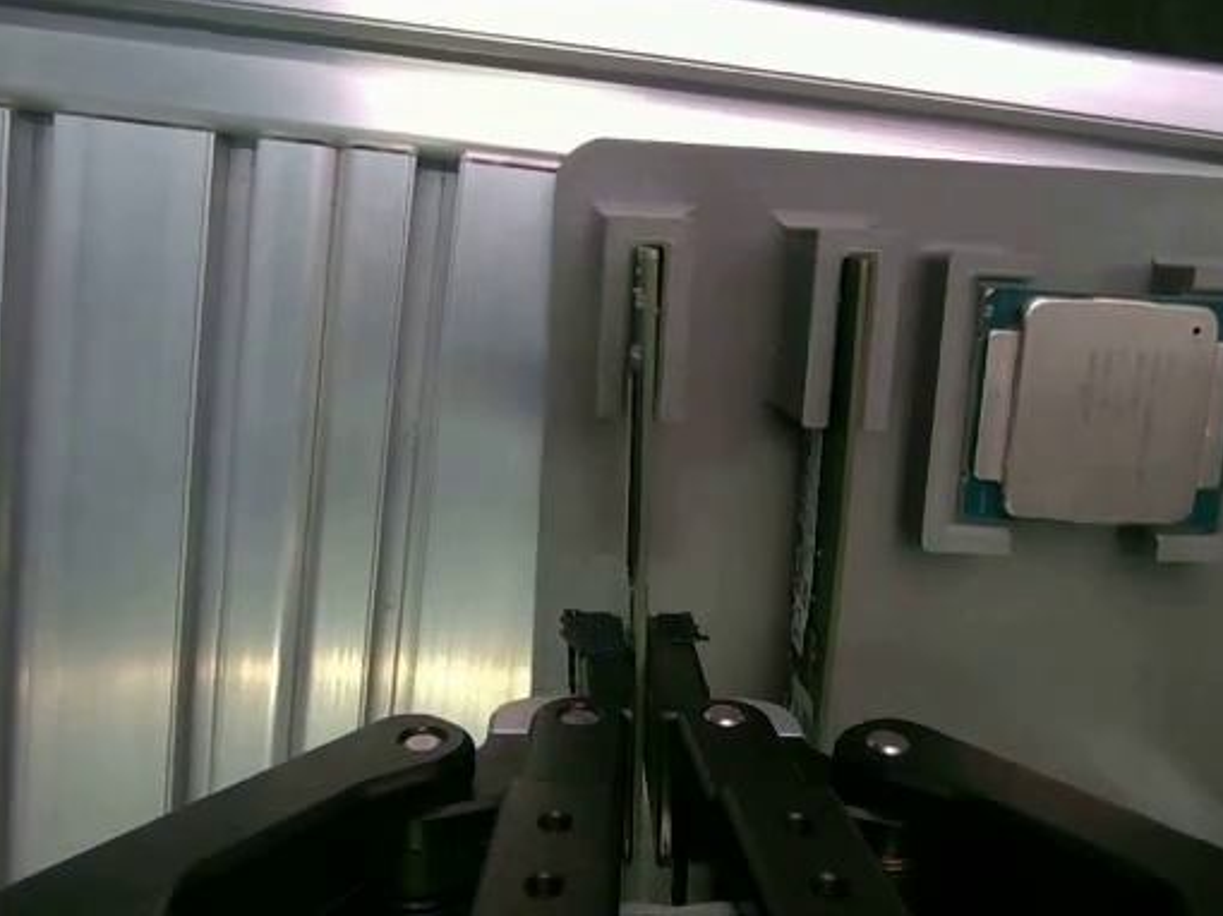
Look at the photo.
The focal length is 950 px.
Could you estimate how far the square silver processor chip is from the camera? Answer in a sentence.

The distance between the lens and the square silver processor chip is 6.9 inches.

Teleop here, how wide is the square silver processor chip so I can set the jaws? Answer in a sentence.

The square silver processor chip measures 1.5 inches across.

